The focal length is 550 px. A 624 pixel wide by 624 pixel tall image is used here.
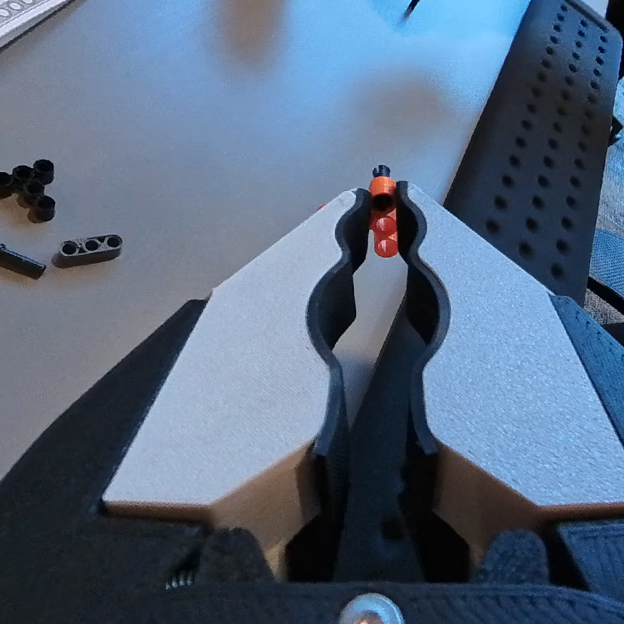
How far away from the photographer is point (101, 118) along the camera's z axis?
0.269 meters

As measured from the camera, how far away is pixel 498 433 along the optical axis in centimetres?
7.2

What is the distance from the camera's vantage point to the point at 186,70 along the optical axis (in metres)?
0.297

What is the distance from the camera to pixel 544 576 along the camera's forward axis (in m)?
0.059

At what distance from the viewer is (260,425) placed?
7.8cm

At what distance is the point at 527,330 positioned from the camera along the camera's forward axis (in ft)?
0.281

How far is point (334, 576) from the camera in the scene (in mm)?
209
